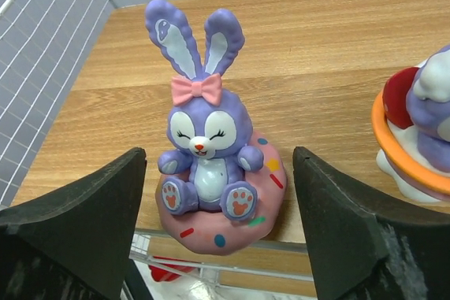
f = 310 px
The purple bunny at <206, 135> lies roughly 28 mm from the fingertips.
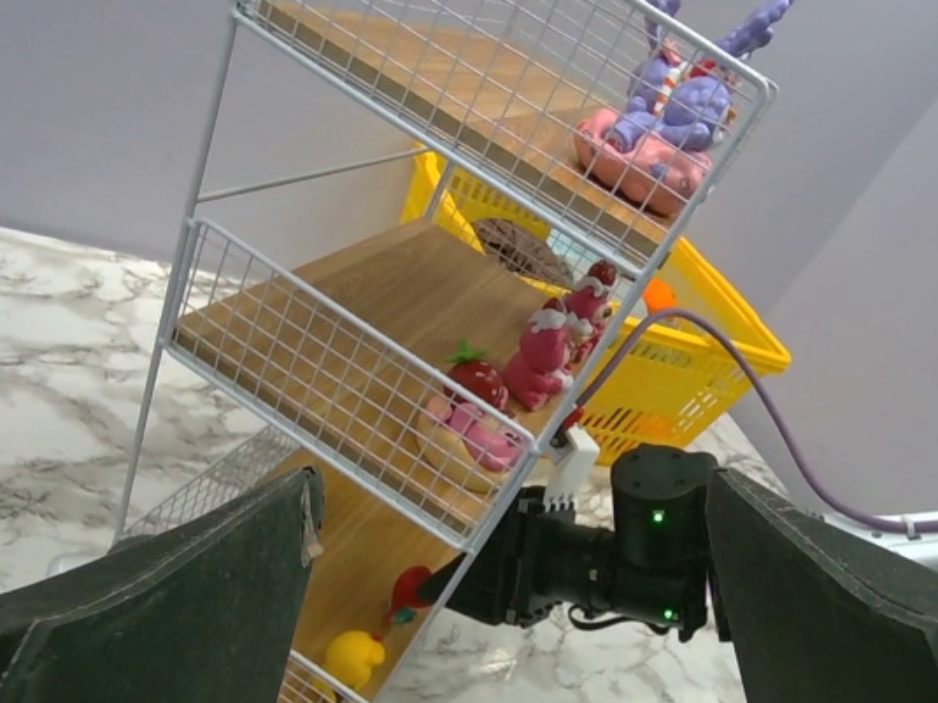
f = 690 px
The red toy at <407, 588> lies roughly 423 mm from the fingertips.
